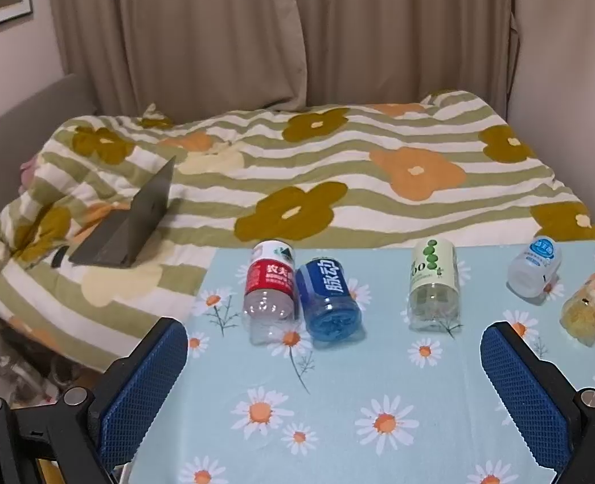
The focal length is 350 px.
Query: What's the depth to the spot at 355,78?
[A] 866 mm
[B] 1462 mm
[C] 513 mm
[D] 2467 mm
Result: B
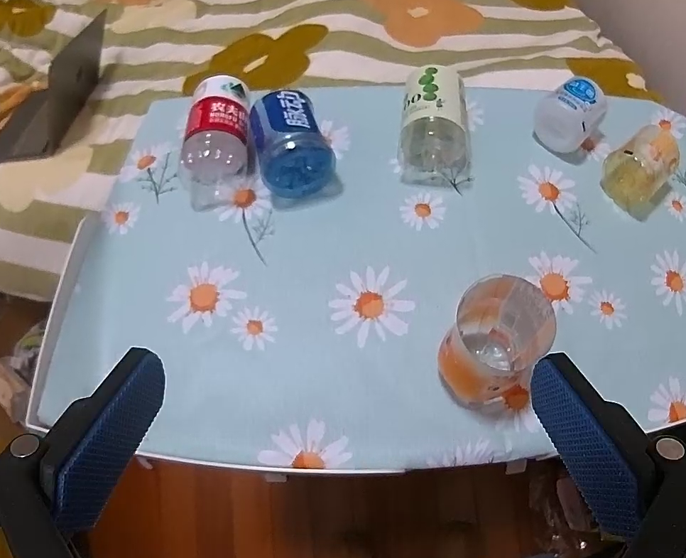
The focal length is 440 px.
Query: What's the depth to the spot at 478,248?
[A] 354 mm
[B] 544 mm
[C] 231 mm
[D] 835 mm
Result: A
